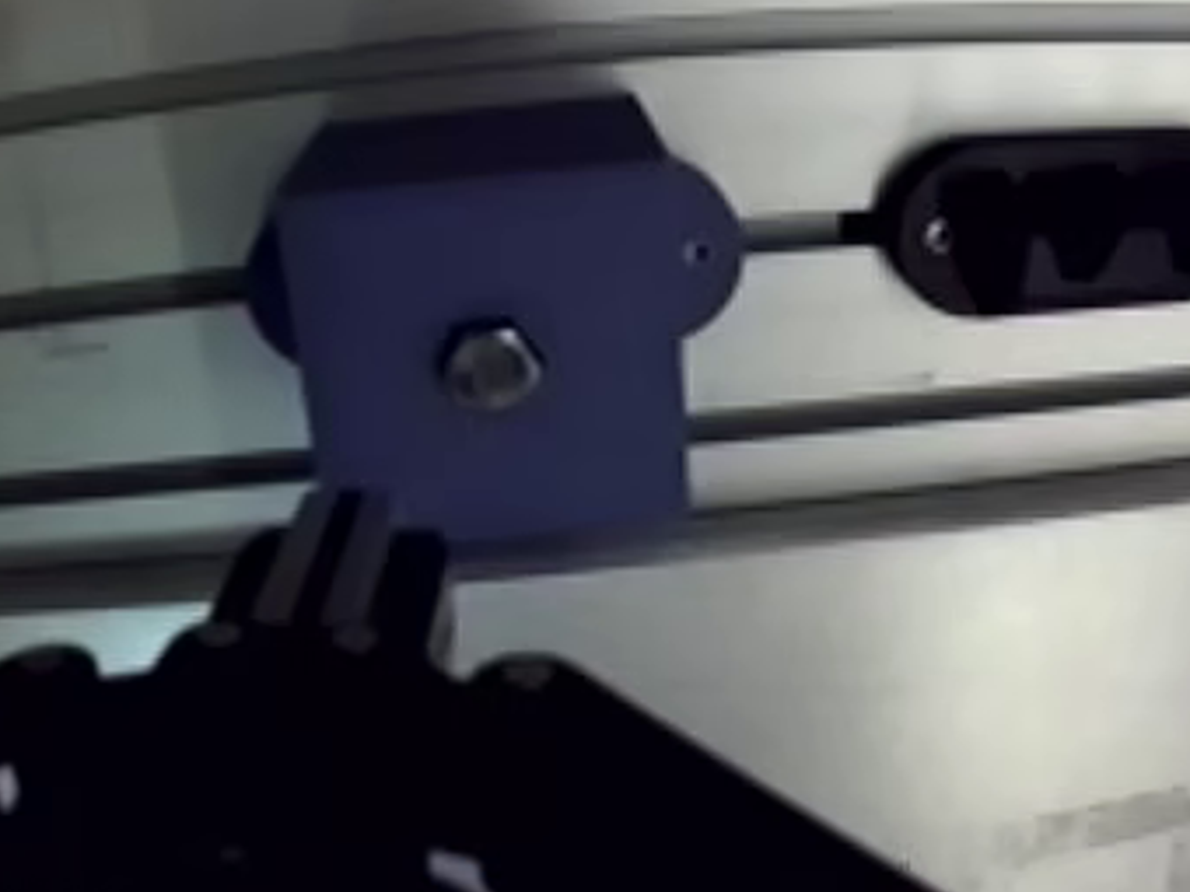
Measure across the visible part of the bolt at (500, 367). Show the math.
Real size: about 1.9 cm
Endpoints: (442, 367), (544, 367)
Size in pixels = 544 - 442 = 102 px
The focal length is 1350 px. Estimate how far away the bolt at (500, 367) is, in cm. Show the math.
Depth = focal length * real size / size in pixels = 1350 * 1.9 / 102 = 25.1 cm
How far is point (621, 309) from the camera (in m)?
0.256
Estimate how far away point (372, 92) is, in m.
0.304
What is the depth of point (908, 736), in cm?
37.6
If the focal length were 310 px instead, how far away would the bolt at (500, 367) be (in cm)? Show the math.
Depth = focal length * real size / size in pixels = 310 * 1.9 / 102 = 5.8 cm
